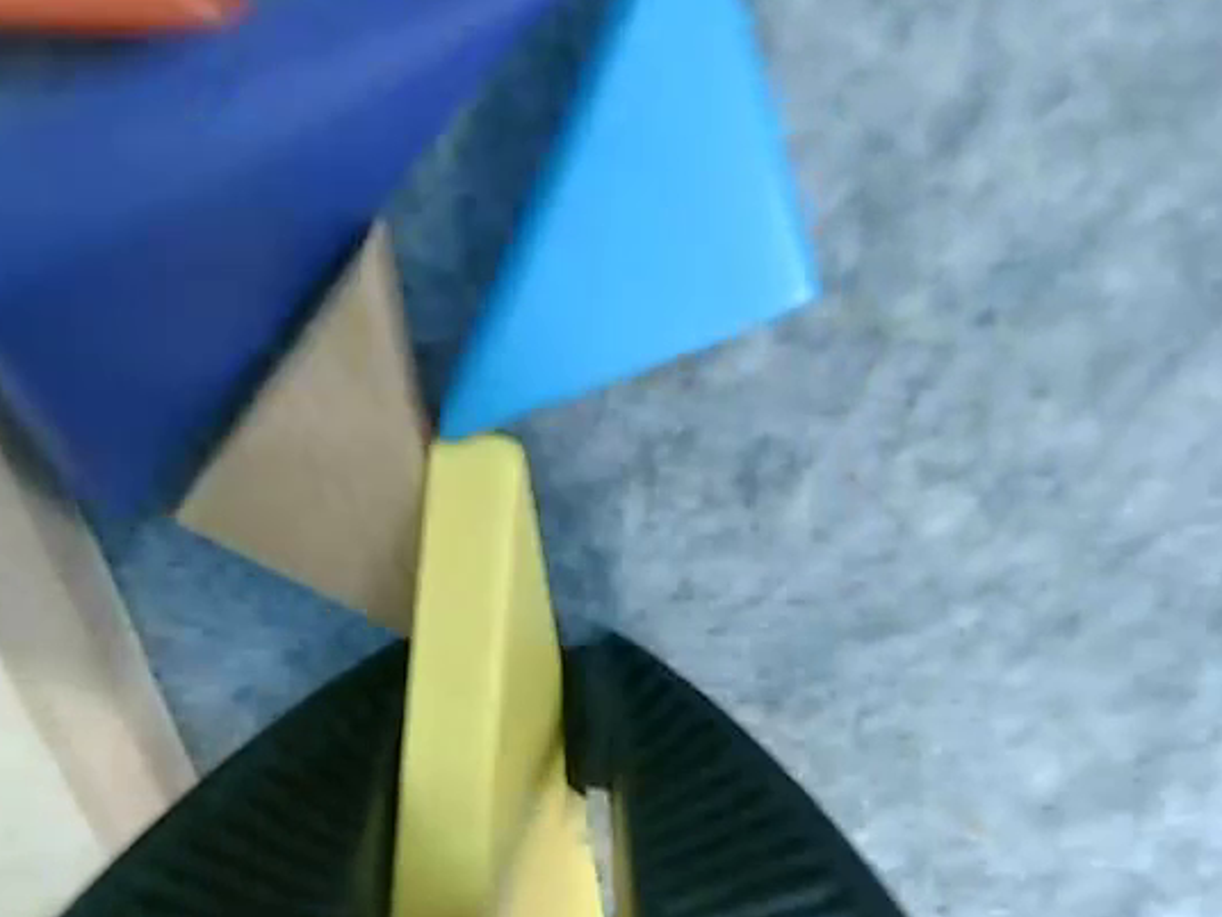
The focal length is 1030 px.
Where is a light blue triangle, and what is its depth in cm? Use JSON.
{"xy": [662, 190], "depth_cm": 7.9}
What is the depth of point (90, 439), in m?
0.089
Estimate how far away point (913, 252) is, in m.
0.091
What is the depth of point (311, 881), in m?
0.083
